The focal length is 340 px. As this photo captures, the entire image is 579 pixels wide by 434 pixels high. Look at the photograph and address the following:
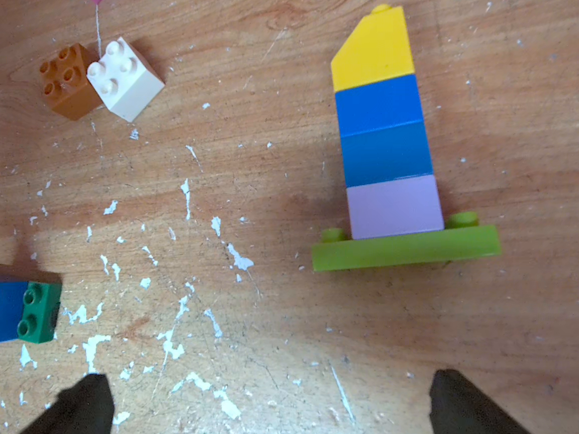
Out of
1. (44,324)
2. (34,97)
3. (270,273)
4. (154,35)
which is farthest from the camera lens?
(34,97)

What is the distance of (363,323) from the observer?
15.7cm

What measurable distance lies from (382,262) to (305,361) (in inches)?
2.49

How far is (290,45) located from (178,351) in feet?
0.543

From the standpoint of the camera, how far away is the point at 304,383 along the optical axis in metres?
0.160

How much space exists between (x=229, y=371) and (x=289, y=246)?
6.4cm

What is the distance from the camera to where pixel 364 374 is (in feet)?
0.505

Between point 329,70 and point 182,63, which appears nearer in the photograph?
point 329,70

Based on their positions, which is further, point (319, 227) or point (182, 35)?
point (182, 35)

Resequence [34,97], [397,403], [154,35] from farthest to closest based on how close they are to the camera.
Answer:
[34,97] > [154,35] > [397,403]

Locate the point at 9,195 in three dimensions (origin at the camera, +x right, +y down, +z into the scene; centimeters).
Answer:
(-19.6, -1.4, 22.4)

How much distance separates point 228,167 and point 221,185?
1.0 centimetres

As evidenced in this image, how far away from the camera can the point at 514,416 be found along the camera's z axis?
0.139 meters

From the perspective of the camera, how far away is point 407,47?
0.136 metres

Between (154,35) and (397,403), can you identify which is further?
(154,35)

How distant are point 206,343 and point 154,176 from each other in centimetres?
9.4

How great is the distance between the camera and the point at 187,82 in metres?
0.199

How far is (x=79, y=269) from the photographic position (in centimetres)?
20.0

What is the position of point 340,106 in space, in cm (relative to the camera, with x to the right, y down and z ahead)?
(2.1, -4.3, 14.0)

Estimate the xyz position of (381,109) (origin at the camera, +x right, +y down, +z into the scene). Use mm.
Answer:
(36, -41, 136)

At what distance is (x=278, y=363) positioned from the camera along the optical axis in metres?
0.164

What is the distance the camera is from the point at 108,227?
0.199 meters
